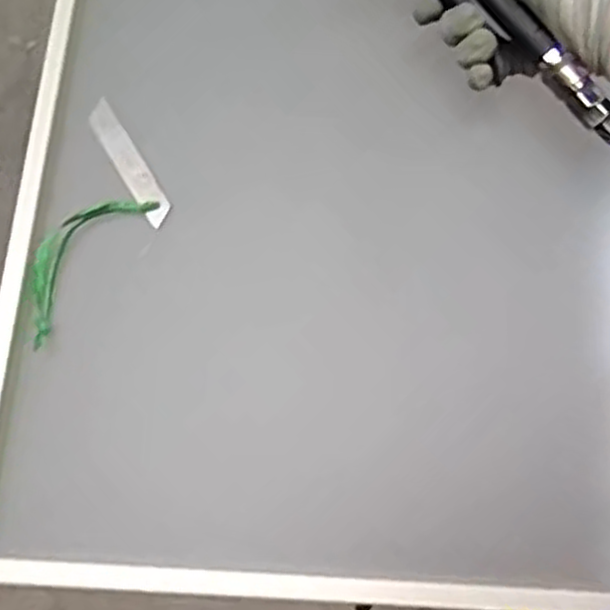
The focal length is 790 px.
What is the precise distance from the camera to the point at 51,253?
0.519m

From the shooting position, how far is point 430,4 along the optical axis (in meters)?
0.488

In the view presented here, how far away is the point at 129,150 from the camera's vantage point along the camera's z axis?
0.535 metres

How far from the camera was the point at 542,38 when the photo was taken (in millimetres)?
467

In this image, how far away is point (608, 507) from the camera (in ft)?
1.630

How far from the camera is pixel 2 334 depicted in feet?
1.663

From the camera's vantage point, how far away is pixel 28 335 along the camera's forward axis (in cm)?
50.9

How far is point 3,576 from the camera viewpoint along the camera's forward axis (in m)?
0.461

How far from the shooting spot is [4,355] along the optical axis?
19.74 inches

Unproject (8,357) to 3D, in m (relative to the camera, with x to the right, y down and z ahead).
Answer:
(-0.182, 0.032, 0.502)
